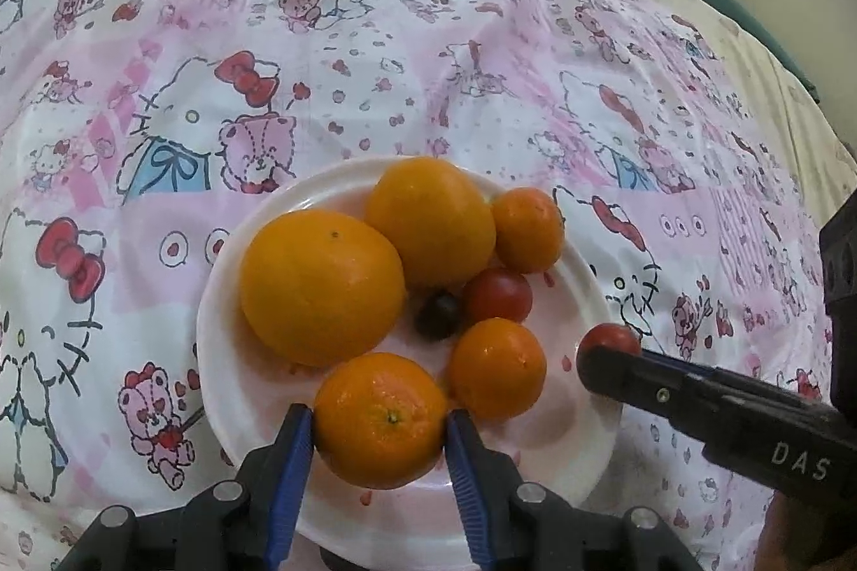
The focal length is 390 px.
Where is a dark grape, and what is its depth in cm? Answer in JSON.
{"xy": [437, 312], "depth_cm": 17.5}
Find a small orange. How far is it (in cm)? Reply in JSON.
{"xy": [380, 419], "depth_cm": 10.9}
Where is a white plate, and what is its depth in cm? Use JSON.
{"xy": [417, 531], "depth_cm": 13.4}
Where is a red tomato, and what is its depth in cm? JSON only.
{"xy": [497, 295], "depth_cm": 17.6}
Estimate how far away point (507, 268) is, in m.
0.181
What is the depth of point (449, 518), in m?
0.142
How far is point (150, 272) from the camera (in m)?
0.157
